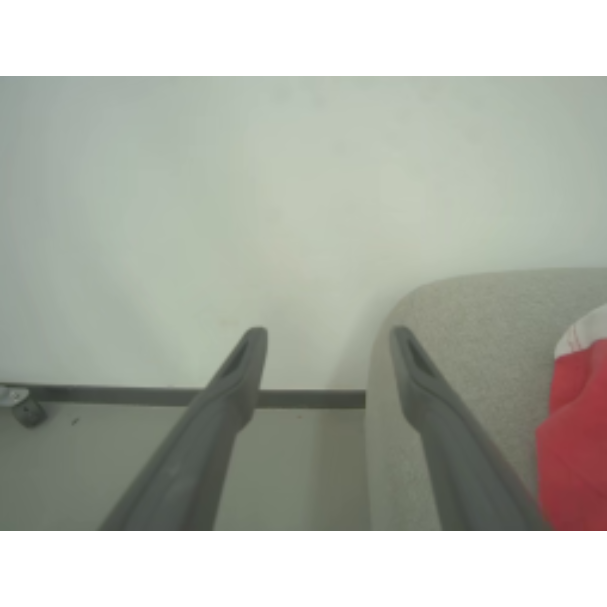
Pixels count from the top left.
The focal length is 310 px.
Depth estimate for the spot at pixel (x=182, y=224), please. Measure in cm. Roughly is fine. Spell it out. Forty-two centimetres.
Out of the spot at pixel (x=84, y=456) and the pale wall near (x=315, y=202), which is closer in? The pale wall near (x=315, y=202).
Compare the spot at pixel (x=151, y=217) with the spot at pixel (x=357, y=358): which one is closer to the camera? The spot at pixel (x=151, y=217).
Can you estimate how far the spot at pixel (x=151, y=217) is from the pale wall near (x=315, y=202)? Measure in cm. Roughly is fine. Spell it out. Twenty-two centimetres.
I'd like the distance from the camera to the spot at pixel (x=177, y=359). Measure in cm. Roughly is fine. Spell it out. Fifty-seven centimetres.
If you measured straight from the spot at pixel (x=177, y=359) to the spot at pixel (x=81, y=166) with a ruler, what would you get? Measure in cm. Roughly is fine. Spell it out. Thirty-two centimetres.
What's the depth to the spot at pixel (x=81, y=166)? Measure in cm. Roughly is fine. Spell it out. Thirty-nine centimetres.
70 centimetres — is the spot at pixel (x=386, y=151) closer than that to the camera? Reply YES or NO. YES.
